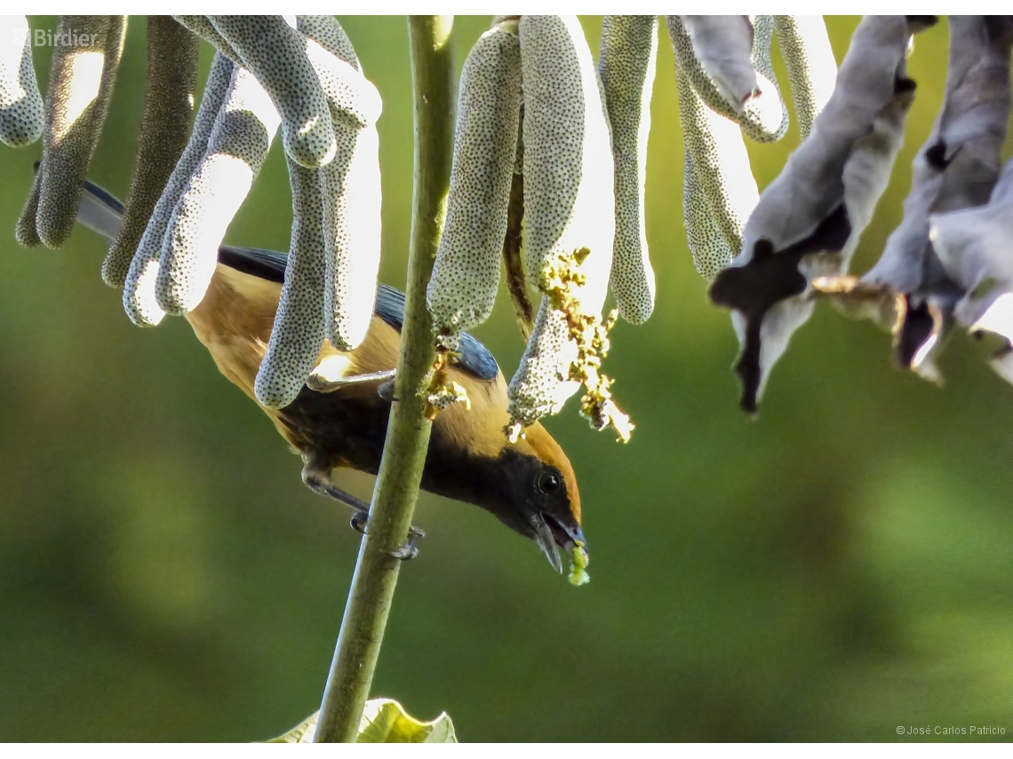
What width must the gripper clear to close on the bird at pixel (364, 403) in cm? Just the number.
4.4

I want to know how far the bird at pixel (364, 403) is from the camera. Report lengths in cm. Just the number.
30.4

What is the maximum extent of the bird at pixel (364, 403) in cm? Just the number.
12.6

